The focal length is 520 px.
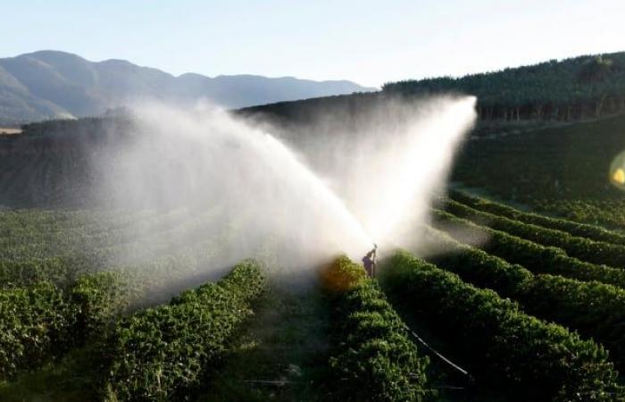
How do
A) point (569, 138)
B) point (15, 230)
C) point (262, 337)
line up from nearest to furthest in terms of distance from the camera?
1. point (262, 337)
2. point (15, 230)
3. point (569, 138)

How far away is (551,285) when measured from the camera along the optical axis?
67.1 ft

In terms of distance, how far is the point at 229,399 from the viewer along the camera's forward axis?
50.2ft

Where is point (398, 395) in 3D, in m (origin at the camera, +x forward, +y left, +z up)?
(12.68, -2.08, -4.69)

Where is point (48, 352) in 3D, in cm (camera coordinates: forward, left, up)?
(1792, 901, -517)

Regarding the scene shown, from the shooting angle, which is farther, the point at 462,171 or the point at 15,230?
the point at 462,171

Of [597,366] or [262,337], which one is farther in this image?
[262,337]

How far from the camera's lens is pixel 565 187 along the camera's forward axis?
187 feet

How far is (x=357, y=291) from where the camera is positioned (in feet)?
68.0

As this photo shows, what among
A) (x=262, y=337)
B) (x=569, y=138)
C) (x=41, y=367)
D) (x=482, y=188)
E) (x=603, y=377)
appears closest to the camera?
(x=603, y=377)

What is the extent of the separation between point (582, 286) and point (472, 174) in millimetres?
52641

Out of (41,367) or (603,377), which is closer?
(603,377)

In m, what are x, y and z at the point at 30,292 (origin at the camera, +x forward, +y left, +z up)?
(18.75, 10.06, -3.27)

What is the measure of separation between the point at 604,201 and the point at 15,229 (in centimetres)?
5289

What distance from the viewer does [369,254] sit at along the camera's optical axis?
26.9m

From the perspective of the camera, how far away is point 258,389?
16.1 m

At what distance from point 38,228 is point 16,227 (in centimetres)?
175

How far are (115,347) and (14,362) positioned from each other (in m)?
4.56

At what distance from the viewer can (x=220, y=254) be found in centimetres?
3206

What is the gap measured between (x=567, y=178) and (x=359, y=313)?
5145 centimetres

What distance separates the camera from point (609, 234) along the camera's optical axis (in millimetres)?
31969

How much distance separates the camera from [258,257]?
95.9ft

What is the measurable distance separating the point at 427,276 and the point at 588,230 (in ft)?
56.7
